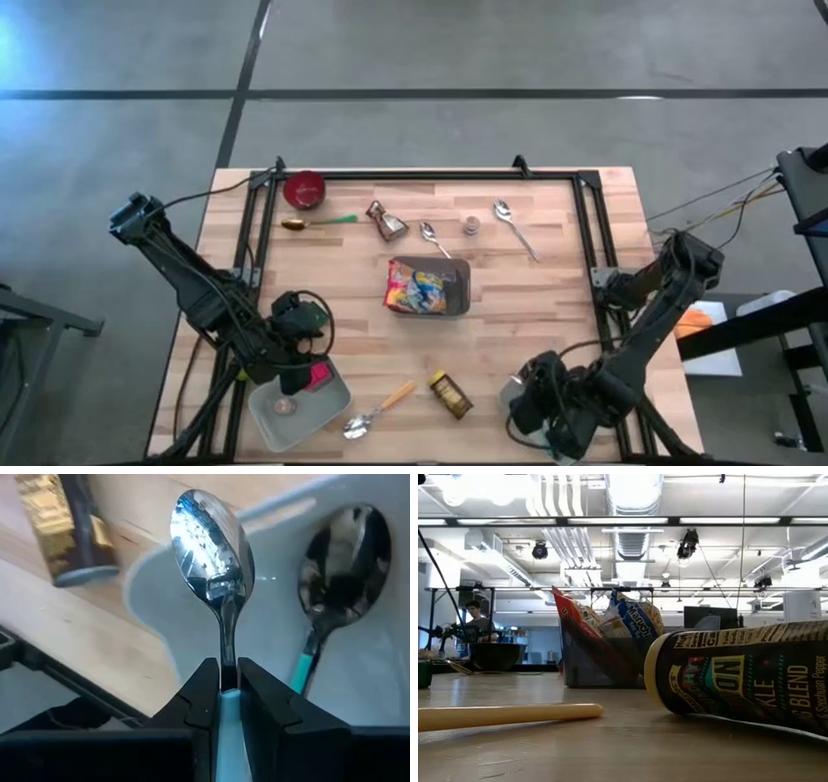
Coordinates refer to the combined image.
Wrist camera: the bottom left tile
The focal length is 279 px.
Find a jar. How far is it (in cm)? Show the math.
Pixel: (66, 529)
Endpoints: (35, 536), (97, 511)
Apparent size = √((97 − 35)² + (536 − 511)²) = 67 px
Real size ≈ 4.7 cm
Distance = focal length × real size ÷ apparent size = 279 × 4.7 ÷ 67 = 19.6 cm
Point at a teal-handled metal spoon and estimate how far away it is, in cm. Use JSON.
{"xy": [212, 551], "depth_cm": 9.9}
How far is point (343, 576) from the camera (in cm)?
16.0
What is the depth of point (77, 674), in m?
0.267
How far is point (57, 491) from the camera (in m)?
0.184
